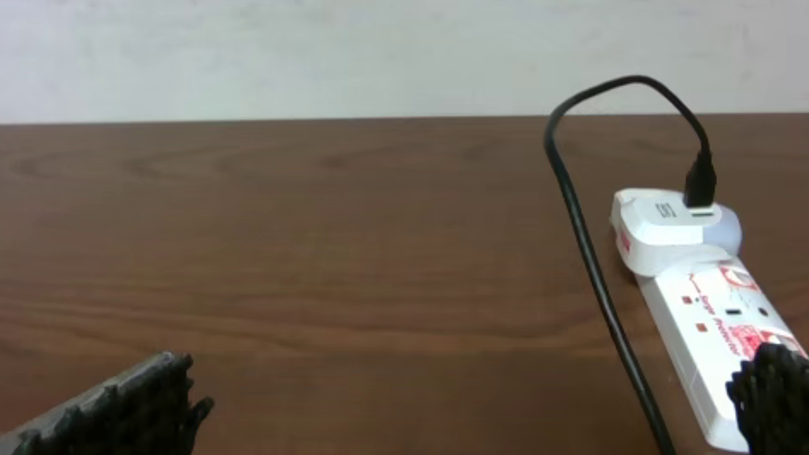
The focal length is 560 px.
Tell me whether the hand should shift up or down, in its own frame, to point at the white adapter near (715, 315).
Down.
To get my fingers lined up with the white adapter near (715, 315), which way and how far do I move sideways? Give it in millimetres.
Right 144 mm.
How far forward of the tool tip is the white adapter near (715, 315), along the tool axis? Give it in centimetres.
18.1 cm.
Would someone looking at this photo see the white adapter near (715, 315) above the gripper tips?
Yes.
